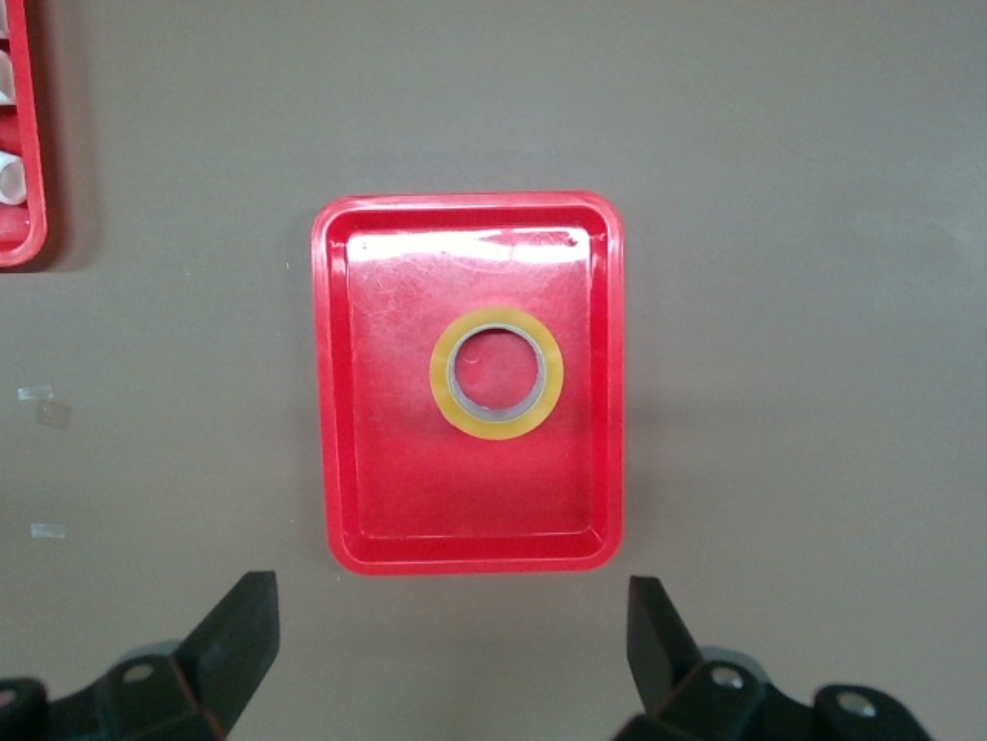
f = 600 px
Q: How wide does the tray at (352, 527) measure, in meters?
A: The tray at (352, 527): about 0.264 meters.
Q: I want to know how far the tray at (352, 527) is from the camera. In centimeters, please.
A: Around 54.4 centimeters.
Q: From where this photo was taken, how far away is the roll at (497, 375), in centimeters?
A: 54.5 centimeters from the camera.
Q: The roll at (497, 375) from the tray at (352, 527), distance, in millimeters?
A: Roughly 191 millimeters.
